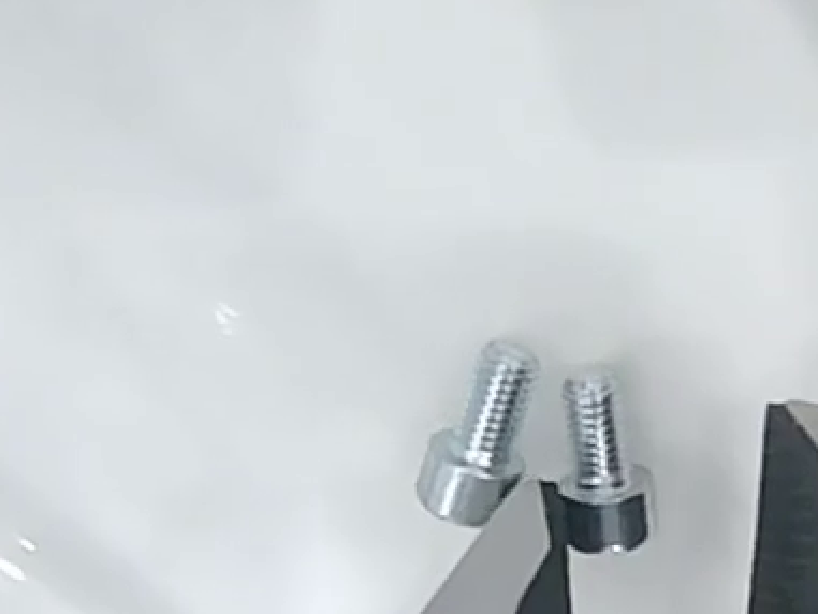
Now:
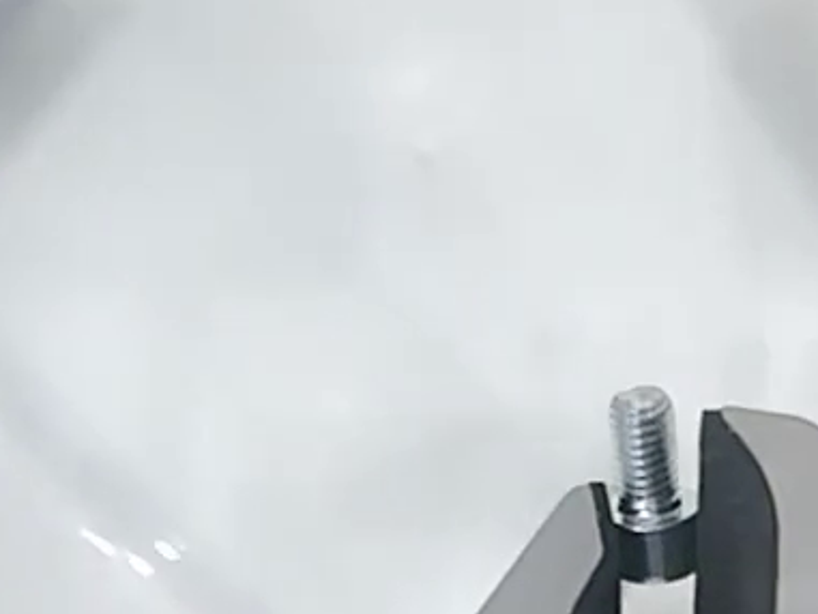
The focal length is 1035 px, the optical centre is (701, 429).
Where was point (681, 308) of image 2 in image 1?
[562, 127]
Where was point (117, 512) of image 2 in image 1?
out of view
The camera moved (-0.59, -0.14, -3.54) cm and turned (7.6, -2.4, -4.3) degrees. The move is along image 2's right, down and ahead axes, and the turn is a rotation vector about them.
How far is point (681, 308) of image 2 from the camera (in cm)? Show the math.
Same point in image 1: (562, 127)
Lens distortion: small
Corrected for the turn = (562, 127) rotated by (-7.6, 2.4, 4.3) degrees = (627, 265)
Parallax in x = 627 - 681 = -54 px
Pixels from centre = 627 - 701 = -74 px
Depth = (focal length * move right - pixels from centre * move ahead) / parallax = (1035 * (-0.59) - (-74) * (-3.54)) / (-54) = (-610.65 - 261.96) / (-54) = -872.61 / (-54) = 16.2 cm
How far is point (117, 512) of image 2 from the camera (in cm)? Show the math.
Same point in image 1: out of view, so can't triangulate
Estimated depth ≈ 18.3 cm
